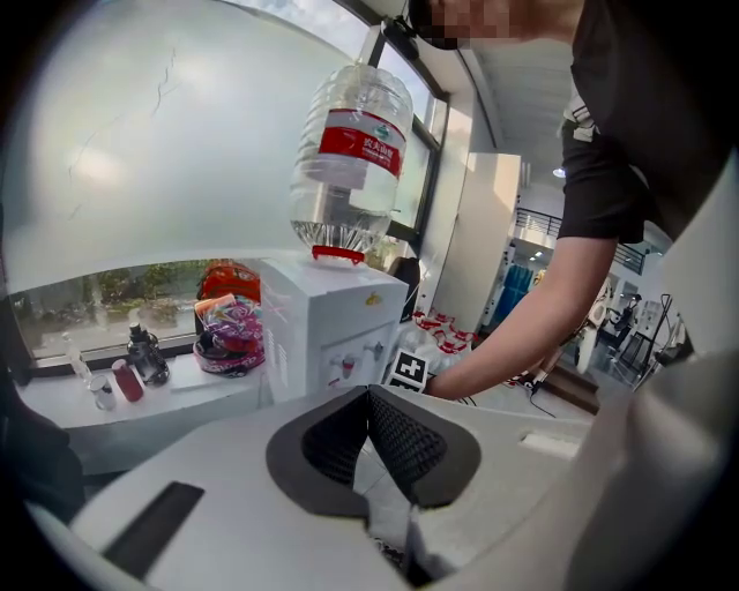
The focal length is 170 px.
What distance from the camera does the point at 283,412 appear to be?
0.064m

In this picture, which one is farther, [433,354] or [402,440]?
[433,354]

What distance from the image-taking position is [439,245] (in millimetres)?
1401

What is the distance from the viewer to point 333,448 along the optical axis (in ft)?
0.216

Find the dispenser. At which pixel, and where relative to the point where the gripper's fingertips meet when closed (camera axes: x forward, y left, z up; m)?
[330, 336], offset (0.209, 0.080, -0.025)

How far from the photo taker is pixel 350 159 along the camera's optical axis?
268mm

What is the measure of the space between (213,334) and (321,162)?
1.989 feet

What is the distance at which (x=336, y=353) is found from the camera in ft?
1.163

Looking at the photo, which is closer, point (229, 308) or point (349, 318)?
point (349, 318)

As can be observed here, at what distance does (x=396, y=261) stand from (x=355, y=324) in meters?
0.963

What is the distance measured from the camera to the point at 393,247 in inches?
57.29

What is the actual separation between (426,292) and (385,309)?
3.961ft

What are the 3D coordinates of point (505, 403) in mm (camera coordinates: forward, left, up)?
(856, -892, -712)

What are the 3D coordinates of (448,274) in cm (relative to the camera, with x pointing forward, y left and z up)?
(137.9, -66.8, 17.5)

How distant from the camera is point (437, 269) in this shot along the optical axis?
144.0 centimetres

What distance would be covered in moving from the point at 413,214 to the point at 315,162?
1.264 meters

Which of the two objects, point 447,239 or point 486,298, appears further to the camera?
point 447,239

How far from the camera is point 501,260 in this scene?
1086 mm
